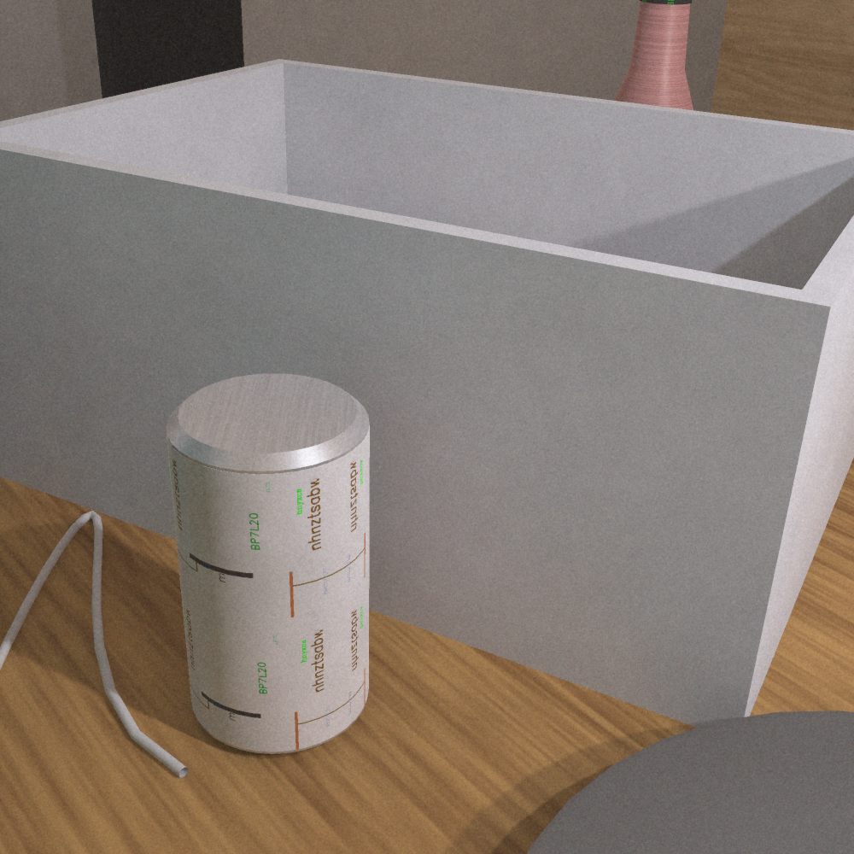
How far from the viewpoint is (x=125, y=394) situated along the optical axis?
48.4cm

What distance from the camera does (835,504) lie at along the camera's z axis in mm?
552

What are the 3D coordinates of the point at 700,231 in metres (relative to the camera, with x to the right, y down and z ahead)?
(0.147, -0.105, 0.586)

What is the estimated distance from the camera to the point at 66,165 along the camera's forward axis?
44.6 cm

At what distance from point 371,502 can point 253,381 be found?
0.086 m

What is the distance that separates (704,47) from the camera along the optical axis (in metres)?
3.725

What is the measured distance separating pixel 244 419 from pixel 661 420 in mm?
137

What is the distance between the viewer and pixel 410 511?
16.98 inches

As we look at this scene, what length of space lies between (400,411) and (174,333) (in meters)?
0.108

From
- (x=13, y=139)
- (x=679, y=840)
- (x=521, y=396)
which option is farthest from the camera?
(x=13, y=139)

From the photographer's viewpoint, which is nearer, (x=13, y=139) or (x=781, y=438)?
(x=781, y=438)

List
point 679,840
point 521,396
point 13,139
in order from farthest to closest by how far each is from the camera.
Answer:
1. point 13,139
2. point 521,396
3. point 679,840

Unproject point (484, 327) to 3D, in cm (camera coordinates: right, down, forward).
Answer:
(2.0, -3.5, 38.1)

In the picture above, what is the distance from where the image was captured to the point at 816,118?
232.2 centimetres

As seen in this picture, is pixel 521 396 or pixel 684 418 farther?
pixel 521 396

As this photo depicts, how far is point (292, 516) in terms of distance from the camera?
33.9cm

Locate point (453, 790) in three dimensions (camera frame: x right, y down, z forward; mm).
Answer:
(9, 125, 375)

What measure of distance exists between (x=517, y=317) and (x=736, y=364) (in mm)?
75

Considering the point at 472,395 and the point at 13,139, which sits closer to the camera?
the point at 472,395

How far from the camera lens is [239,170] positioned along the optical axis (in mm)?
657

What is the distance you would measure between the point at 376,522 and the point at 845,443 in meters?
0.233

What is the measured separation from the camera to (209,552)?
0.349 meters

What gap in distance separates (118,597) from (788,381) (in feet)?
0.950
